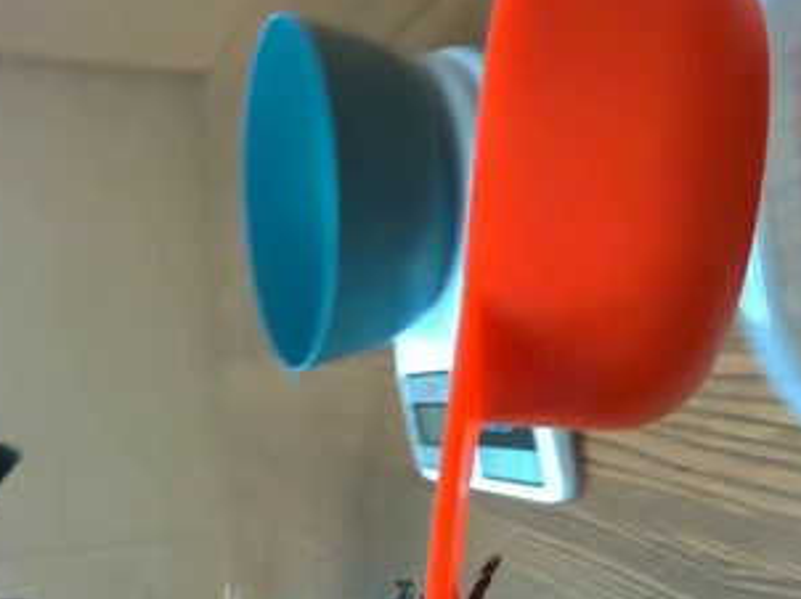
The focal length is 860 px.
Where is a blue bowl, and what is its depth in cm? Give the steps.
Location: (354, 202)
Edge pixels: (352, 35), (352, 351)
Span in pixels = 351 - 35 = 316 px
Actual span ≈ 13.3 cm
Distance from the camera = focal length * actual span / span in pixels = 860 * 13.3 / 316 = 36.2 cm
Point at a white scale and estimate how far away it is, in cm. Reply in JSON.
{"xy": [526, 457], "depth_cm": 38.8}
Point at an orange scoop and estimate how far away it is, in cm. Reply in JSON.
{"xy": [624, 86], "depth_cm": 9.1}
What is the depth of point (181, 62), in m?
1.067
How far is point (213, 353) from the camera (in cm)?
116.5
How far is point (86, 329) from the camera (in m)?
1.097
